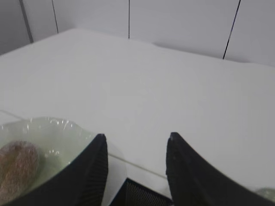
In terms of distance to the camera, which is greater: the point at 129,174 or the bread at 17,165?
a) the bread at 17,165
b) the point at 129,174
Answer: b
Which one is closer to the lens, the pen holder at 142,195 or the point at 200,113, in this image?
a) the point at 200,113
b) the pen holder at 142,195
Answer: b
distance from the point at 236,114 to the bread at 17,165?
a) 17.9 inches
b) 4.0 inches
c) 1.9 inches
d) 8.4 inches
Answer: a
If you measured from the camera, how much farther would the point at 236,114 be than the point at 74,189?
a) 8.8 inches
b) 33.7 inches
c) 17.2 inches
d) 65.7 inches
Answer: c
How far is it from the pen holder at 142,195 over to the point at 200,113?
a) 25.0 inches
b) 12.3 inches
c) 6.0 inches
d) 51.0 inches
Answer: b
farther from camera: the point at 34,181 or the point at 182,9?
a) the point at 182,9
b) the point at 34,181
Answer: a
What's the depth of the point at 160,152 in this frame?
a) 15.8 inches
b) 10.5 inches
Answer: a
